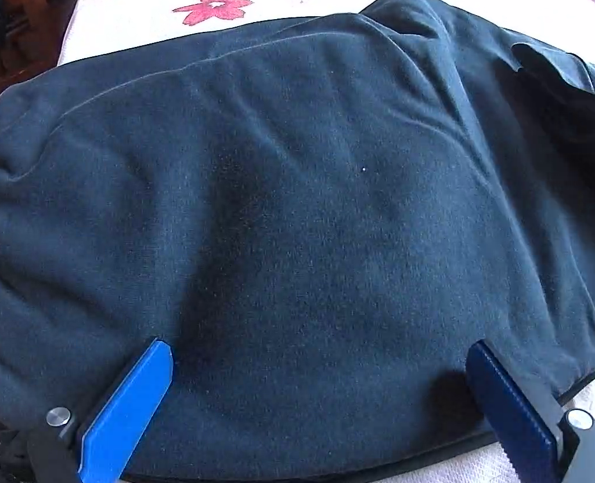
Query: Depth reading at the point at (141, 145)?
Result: The point at (141, 145) is at a depth of 120 millimeters.
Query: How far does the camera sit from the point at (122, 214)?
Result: The estimated depth of the point at (122, 214) from the camera is 111 millimeters.
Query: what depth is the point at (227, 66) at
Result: The point at (227, 66) is at a depth of 139 millimeters.
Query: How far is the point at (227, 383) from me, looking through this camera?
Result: The point at (227, 383) has a depth from the camera of 100 millimeters.
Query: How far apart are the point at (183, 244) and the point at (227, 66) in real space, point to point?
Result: The estimated distance from the point at (227, 66) to the point at (183, 244) is 80 millimeters.
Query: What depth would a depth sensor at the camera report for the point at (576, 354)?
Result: The distance from the camera to the point at (576, 354) is 112 millimeters.
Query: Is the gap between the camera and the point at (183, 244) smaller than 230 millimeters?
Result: Yes.
